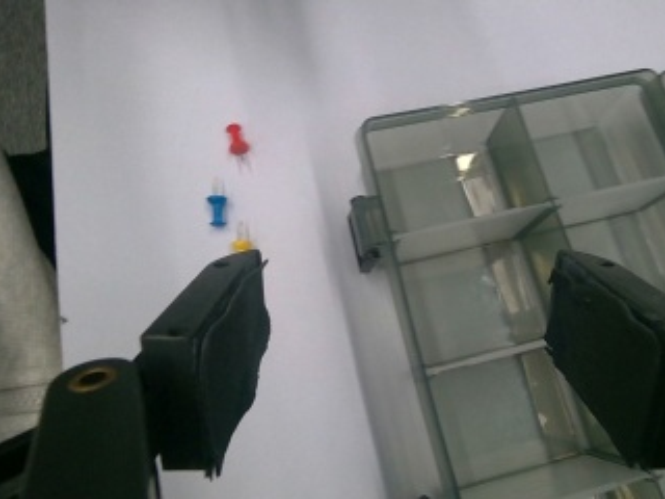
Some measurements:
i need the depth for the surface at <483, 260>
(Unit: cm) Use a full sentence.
The distance from the camera to the surface at <483, 260> is 20.2 centimetres.
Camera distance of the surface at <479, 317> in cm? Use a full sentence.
In this image, the depth of the surface at <479, 317> is roughly 19.5 centimetres.
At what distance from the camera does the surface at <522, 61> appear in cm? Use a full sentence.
The estimated depth of the surface at <522, 61> from the camera is 23.1 centimetres.
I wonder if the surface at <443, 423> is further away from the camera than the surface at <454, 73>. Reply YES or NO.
NO.
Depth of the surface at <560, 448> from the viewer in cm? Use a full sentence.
In camera coordinates, the surface at <560, 448> has a depth of 18.0 centimetres.
